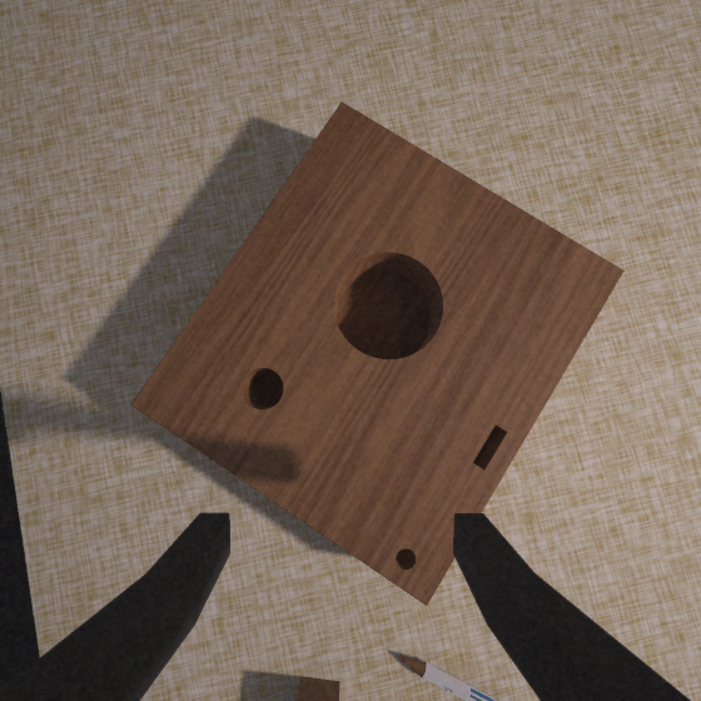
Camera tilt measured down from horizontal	84 deg
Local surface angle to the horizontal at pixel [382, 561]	0 deg
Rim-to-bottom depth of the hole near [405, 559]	0.2 inches
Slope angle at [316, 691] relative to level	90 deg
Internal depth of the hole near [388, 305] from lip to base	1.2 inches
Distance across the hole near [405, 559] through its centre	0.3 inches
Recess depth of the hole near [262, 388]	0.8 inches
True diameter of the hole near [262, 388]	0.7 inches
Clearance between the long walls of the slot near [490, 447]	0.2 inches
